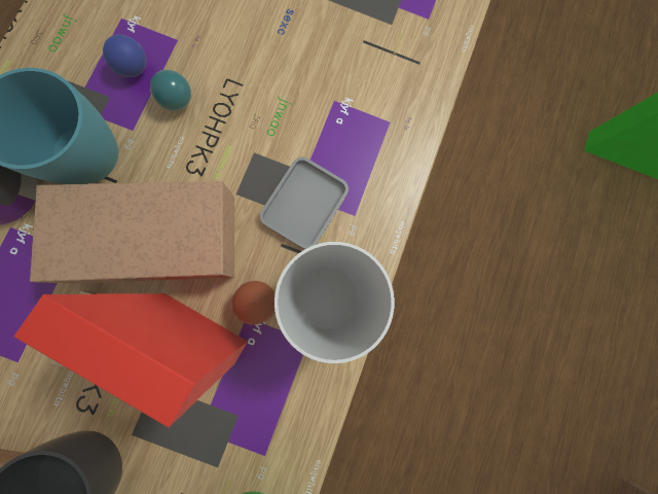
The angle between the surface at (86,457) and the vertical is 2 deg.
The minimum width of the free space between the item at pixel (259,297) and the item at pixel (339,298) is 1.4 cm.
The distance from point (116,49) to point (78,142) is 11.9 cm.
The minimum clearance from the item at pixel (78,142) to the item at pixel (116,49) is 4.9 cm.
